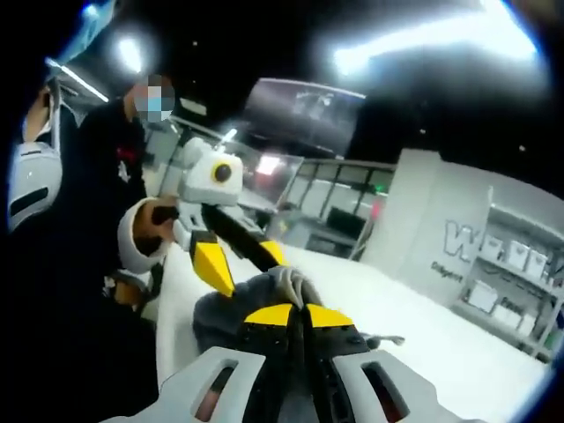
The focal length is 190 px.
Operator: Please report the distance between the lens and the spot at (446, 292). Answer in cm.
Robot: Approximately 185.5 cm
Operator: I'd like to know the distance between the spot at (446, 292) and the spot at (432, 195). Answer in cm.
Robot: Approximately 153.6 cm
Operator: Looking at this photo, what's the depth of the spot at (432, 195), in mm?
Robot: Approximately 2391 mm
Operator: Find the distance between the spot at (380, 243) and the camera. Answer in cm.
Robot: Approximately 289.5 cm
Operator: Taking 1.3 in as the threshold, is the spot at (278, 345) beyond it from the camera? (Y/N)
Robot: Y
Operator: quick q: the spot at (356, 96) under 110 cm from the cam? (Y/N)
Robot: Y
